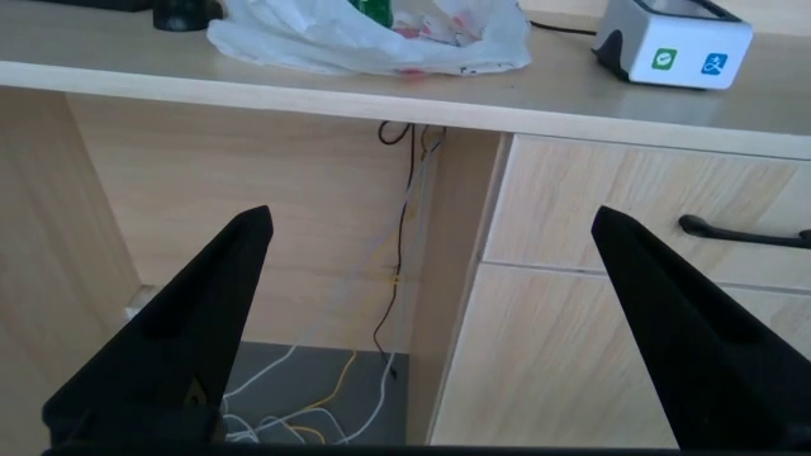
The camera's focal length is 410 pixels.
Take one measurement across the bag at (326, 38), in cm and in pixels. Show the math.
Physical size ≈ 26.3 cm
Edges: (208, 38), (525, 38)
Size in pixels = 525 - 208 = 317 px
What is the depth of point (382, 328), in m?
1.086
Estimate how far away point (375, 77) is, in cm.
33.3
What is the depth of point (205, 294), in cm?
8.9
